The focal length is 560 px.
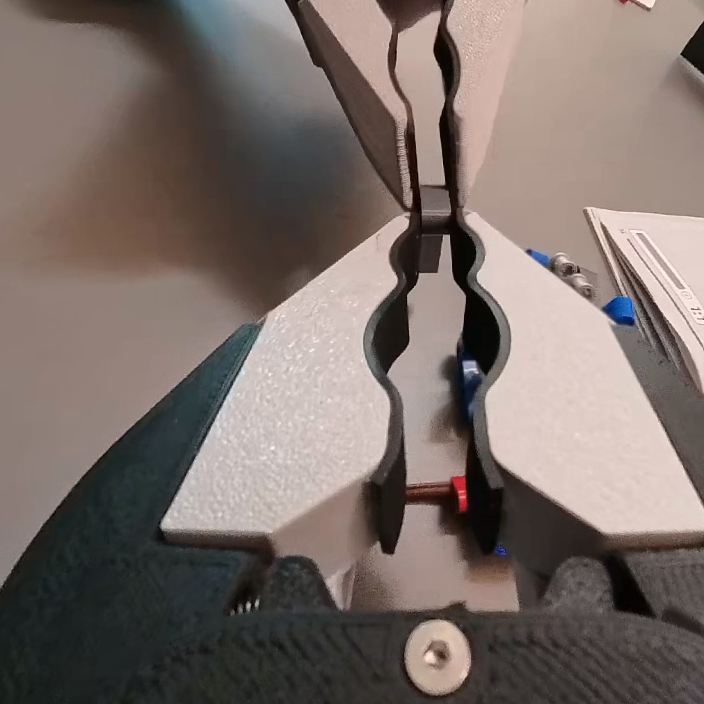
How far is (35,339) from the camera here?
0.192m

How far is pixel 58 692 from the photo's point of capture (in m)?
0.061

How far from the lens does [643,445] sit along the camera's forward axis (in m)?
0.071

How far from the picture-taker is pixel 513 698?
5.1 centimetres

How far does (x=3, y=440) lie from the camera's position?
17.9 centimetres

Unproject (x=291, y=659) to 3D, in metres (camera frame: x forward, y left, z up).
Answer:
(0.056, 0.004, -0.026)

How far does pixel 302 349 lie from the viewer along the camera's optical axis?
92mm

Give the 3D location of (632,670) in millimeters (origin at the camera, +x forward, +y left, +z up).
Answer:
(50, -25, -27)

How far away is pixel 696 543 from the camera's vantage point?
6.2 cm

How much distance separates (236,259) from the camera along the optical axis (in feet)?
0.710

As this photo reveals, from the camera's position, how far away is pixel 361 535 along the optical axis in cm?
7.8
